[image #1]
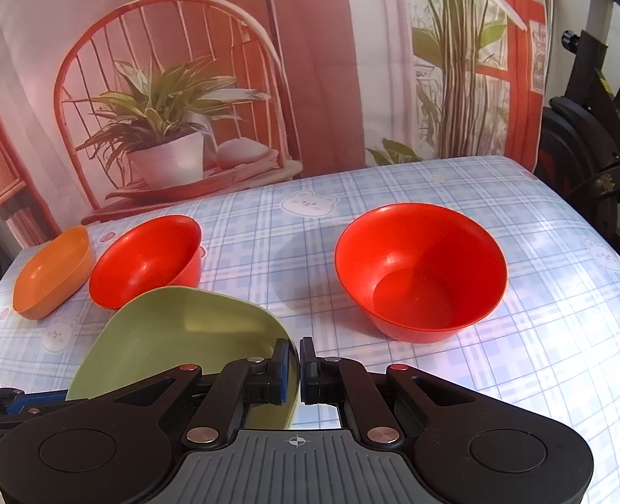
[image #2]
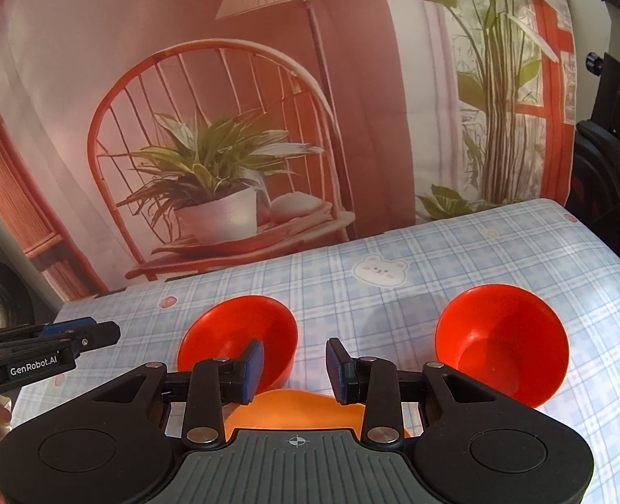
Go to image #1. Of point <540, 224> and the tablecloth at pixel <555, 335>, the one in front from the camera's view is the tablecloth at pixel <555, 335>.
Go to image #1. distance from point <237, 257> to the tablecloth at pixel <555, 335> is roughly 294mm
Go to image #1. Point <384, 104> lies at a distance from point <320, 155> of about 141mm.
